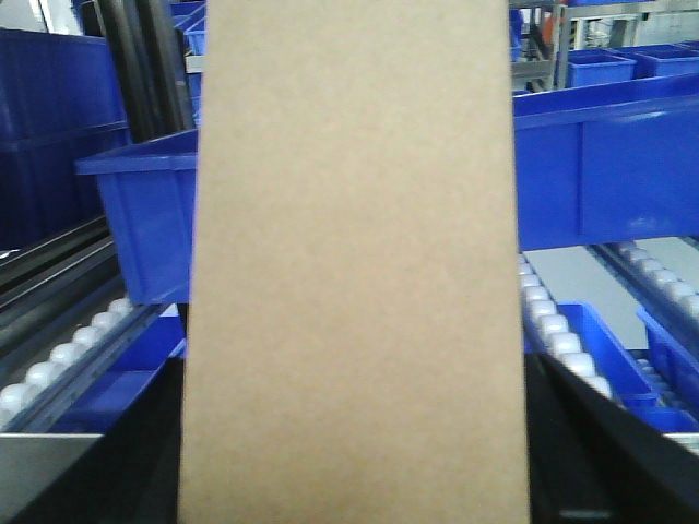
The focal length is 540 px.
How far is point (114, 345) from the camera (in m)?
0.59
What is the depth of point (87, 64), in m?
1.01
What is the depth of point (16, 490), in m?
0.37
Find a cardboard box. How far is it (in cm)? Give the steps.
Location: (355, 251)
Edges: (193, 261), (517, 261)
Apparent size = 517 − 193 = 324 px
Actual size ≈ 4.7 cm
Distance = focal length × actual size ÷ apparent size = 540 × 4.7 ÷ 324 = 7.8 cm
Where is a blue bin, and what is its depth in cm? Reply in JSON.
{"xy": [612, 164], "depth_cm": 60.3}
